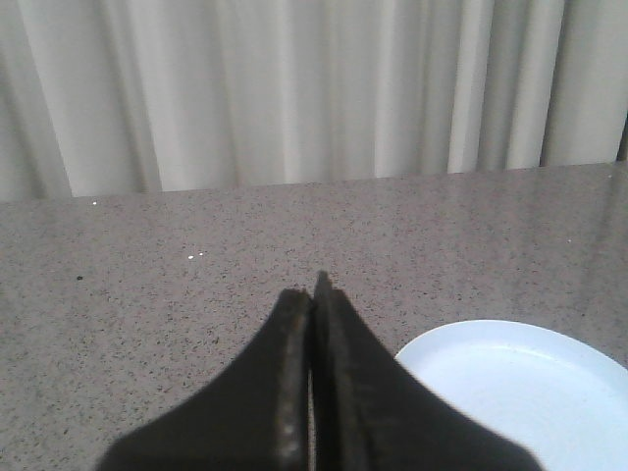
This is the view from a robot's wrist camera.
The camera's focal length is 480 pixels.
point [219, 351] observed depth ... 40.6 centimetres
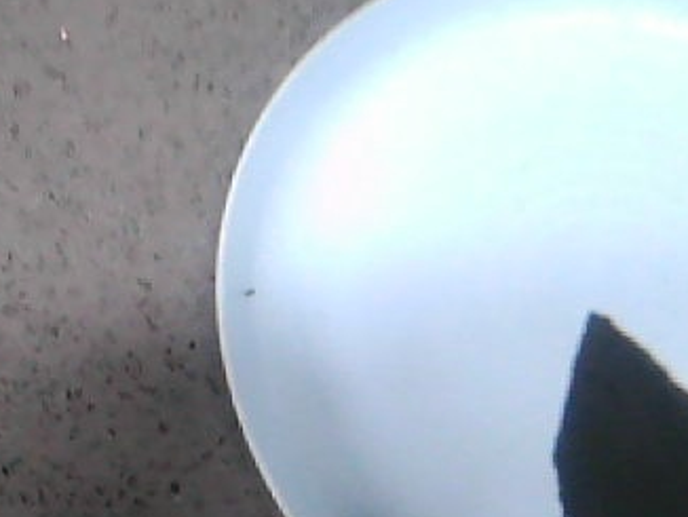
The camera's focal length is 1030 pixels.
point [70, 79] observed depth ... 26.7 centimetres
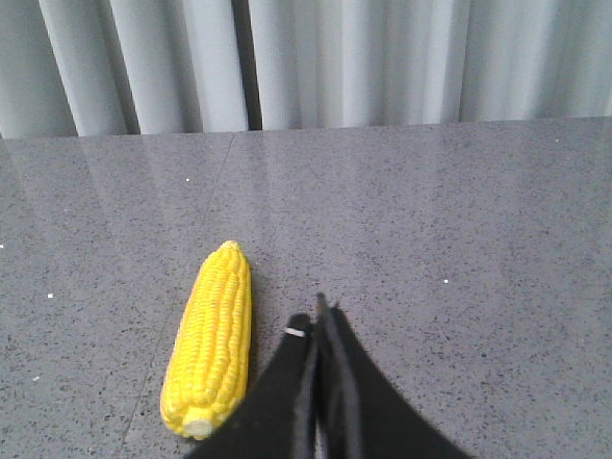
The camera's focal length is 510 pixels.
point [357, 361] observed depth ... 9.0 centimetres
